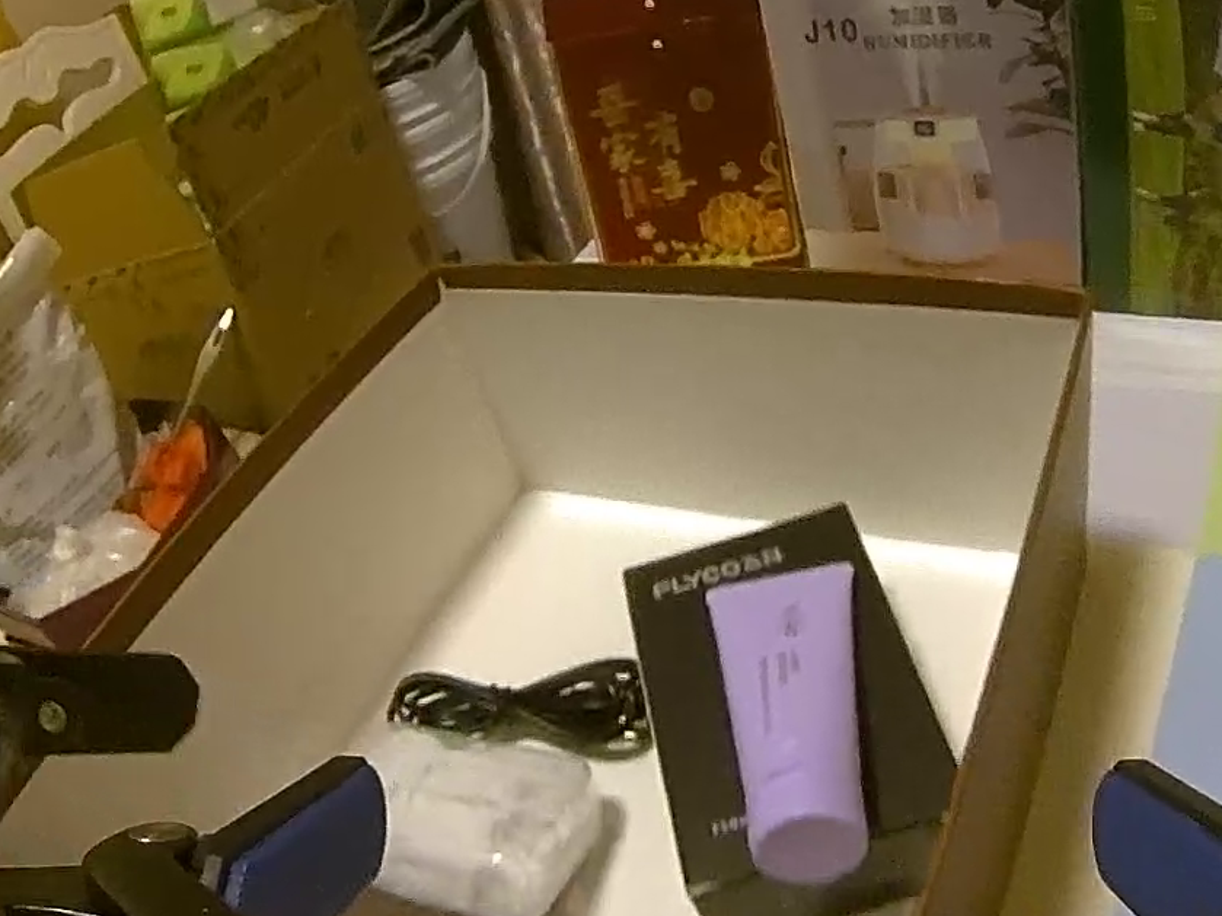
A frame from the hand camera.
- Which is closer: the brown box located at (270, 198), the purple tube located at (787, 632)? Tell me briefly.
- The purple tube is closest.
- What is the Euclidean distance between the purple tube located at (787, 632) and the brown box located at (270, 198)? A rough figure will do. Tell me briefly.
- About 38 inches.
